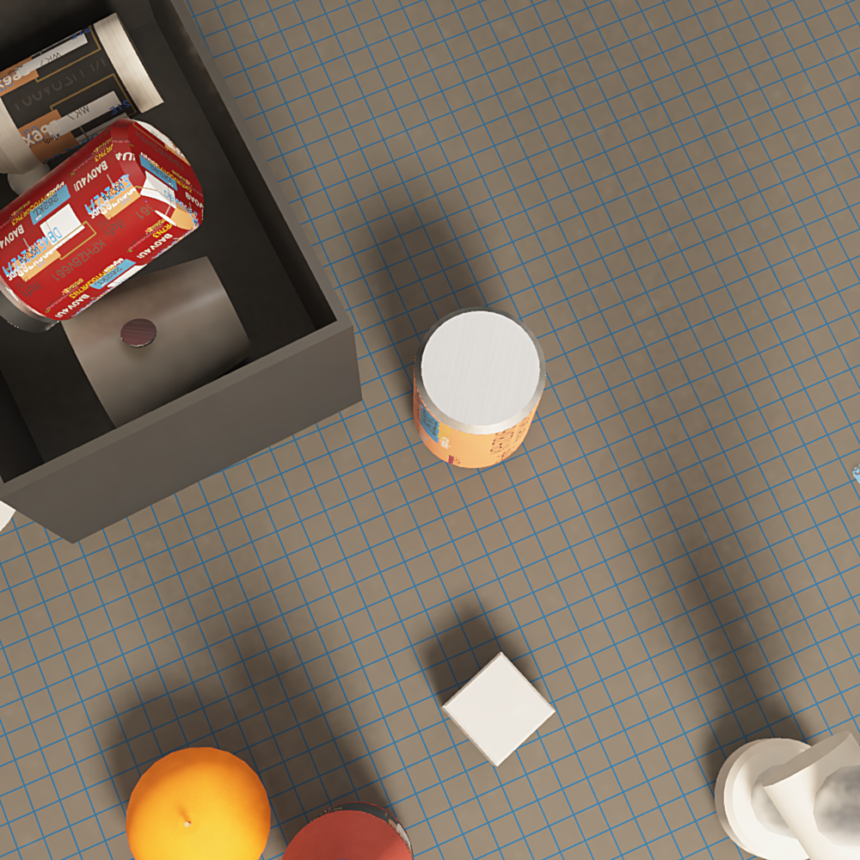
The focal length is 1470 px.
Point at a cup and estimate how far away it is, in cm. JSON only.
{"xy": [177, 347], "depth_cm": 85.1}
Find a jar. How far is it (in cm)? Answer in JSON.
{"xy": [94, 224], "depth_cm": 77.1}
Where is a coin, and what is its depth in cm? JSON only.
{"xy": [138, 333], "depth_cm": 83.8}
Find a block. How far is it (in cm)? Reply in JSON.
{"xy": [498, 709], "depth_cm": 84.5}
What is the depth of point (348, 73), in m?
0.97
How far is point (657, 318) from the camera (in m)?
0.94
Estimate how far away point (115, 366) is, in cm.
84.0
